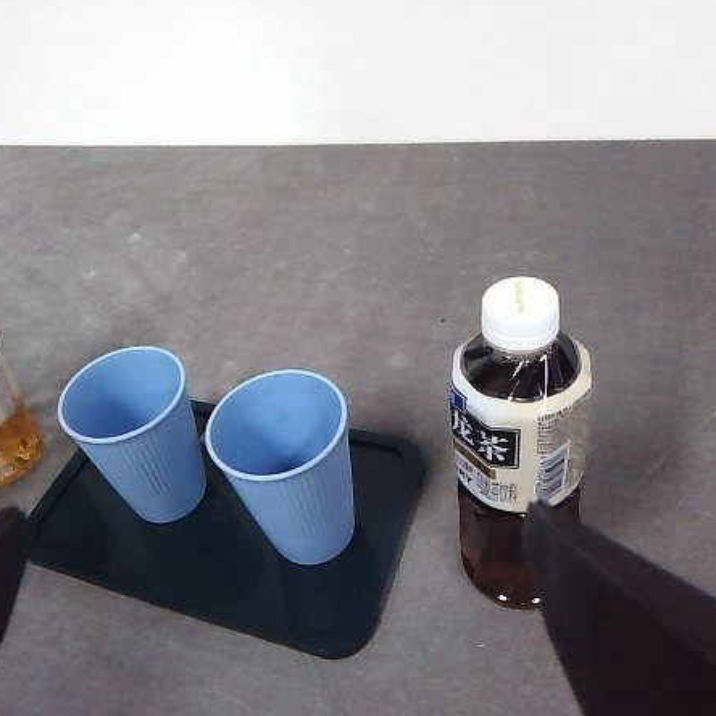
<question>Is it true that the white cap at (x=518, y=305) is anywhere but the right half of the image?
A. no
B. yes</question>
<answer>A</answer>
<question>Is the white cap at (x=518, y=305) farther from the left or right edge of the photo?
A. left
B. right</question>
<answer>A</answer>
